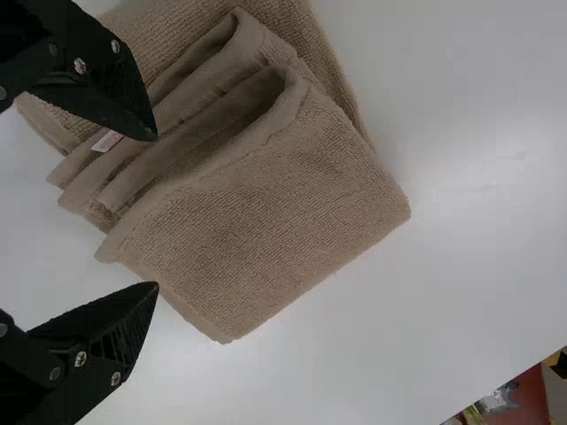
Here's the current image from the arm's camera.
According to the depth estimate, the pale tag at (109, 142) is twenty-one centimetres from the camera.
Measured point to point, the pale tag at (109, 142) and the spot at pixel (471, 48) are twenty-seven centimetres apart.
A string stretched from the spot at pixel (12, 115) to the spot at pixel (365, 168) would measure twenty-two centimetres.
